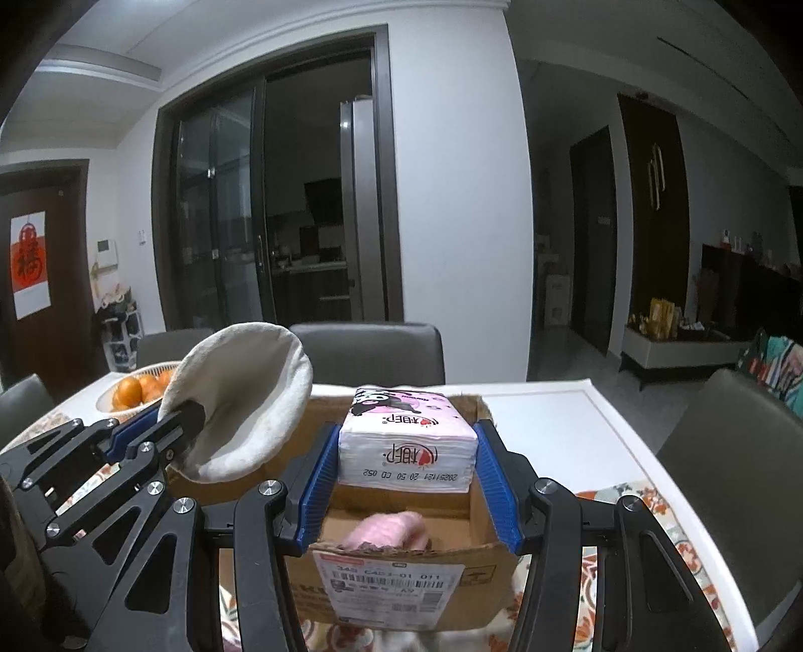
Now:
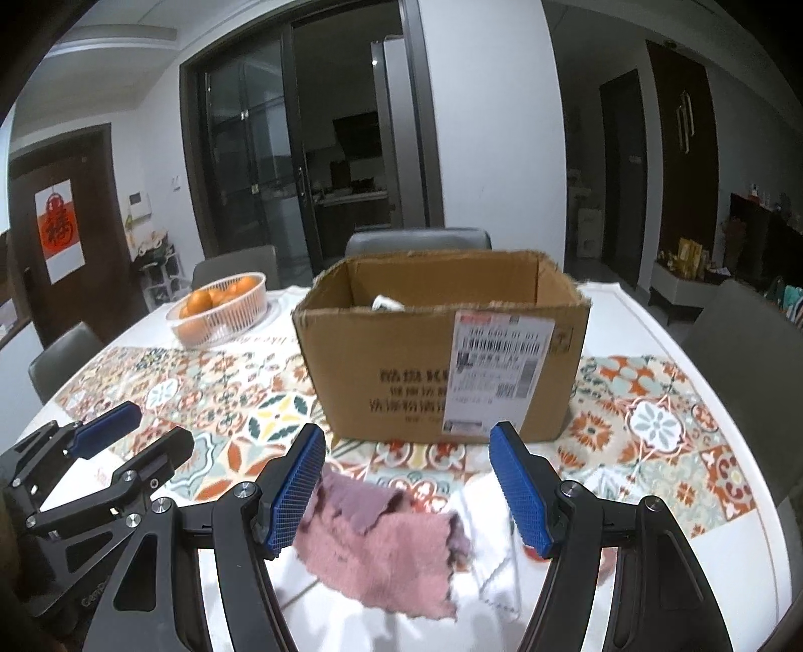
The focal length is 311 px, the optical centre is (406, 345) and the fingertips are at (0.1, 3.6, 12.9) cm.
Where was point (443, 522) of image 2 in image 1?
out of view
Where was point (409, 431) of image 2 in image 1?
[303, 614]
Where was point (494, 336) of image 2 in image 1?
[374, 574]
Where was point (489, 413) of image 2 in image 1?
[389, 618]
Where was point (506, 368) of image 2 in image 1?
[400, 595]
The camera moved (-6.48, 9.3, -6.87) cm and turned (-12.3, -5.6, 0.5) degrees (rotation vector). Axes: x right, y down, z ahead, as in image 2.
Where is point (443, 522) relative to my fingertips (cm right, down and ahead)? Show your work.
Same point in image 1: out of view, so can't triangulate
Depth: about 19.2 cm
Right of the camera: about 2.7 cm
Down from the camera: about 12.5 cm
Offset = (right, down, depth) - fingertips = (2.7, 12.5, 19.2) - (0.1, 3.6, 12.9) = (2.6, 8.9, 6.3) cm
Between the fingers? no
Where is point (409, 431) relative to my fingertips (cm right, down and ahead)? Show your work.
Same point in image 1: (303, 614)
Lens distortion: too large to triangulate
Depth: about 28.4 cm
Right of the camera = (x - centre x) * depth / focal length = (409 - 406) * 28.4 / 311 = 0.3 cm
Down from the camera = (y - centre y) * depth / focal length = (431 - 345) * 28.4 / 311 = 7.9 cm
Offset = (right, down, depth) - fingertips = (0.3, 7.9, 28.4) - (0.1, 3.6, 12.9) = (0.2, 4.3, 15.5) cm
Between the fingers? no
